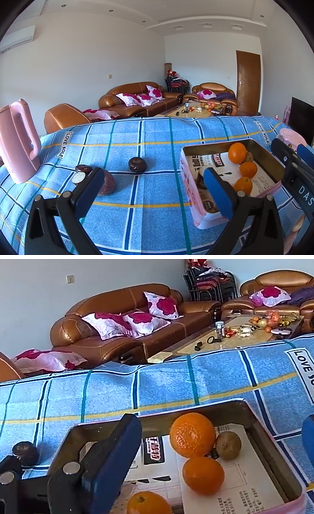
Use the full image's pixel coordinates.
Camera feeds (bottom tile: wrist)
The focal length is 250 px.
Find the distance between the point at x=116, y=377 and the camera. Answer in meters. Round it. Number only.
0.4
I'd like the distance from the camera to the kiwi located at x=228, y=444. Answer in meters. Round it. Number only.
0.2
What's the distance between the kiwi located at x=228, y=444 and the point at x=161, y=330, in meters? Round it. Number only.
2.4
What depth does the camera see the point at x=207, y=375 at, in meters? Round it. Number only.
0.3
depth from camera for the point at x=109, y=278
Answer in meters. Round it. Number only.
2.9
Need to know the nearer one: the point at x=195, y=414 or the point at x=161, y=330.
point at x=195, y=414
